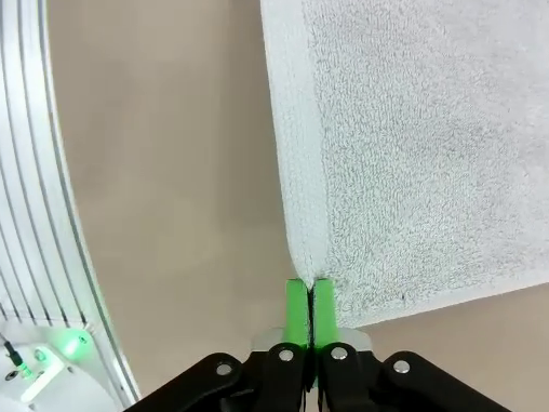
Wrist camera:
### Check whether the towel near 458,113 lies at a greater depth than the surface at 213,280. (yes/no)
No

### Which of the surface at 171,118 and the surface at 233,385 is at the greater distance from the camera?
The surface at 171,118

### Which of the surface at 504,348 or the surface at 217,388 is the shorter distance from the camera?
The surface at 217,388

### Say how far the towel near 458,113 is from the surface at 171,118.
About 5.3 in

